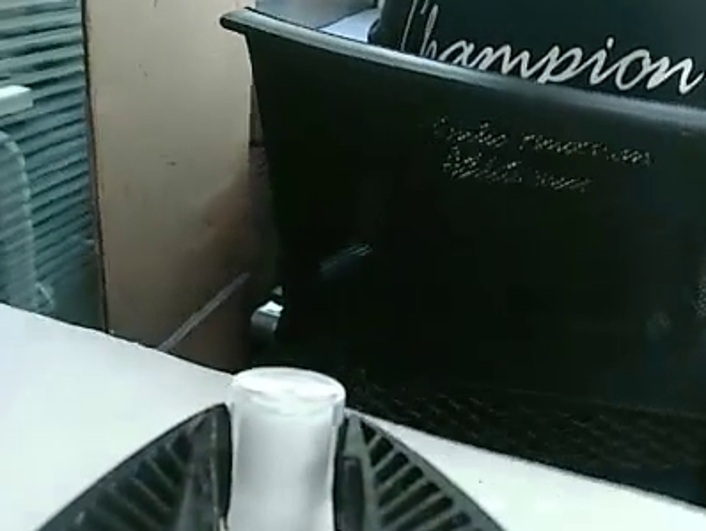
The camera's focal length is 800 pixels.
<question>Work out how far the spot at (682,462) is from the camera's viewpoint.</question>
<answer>Maybe 63.1cm.</answer>
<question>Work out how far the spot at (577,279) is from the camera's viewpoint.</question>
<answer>Maybe 59.8cm.</answer>
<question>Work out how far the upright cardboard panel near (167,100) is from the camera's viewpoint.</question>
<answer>Maybe 112.1cm.</answer>
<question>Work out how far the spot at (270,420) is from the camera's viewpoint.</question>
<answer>Maybe 13.8cm.</answer>
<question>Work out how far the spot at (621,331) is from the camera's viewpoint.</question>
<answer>Maybe 61.0cm.</answer>
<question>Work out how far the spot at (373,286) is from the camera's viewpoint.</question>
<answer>Maybe 64.9cm.</answer>
